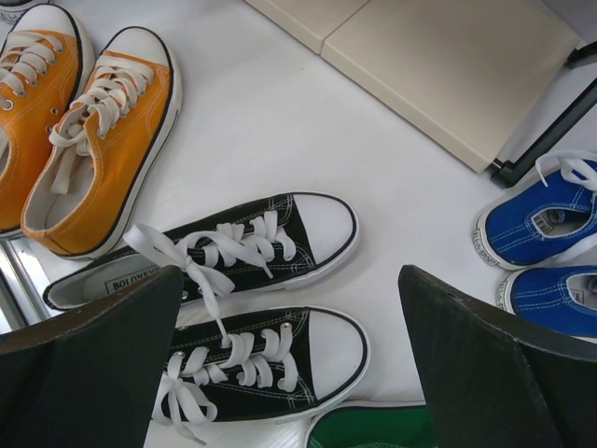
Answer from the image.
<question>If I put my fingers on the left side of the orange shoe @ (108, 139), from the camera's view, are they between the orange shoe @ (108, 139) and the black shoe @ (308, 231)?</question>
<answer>No.</answer>
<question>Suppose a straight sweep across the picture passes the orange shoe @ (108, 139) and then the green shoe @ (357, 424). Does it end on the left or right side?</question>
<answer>Right.</answer>
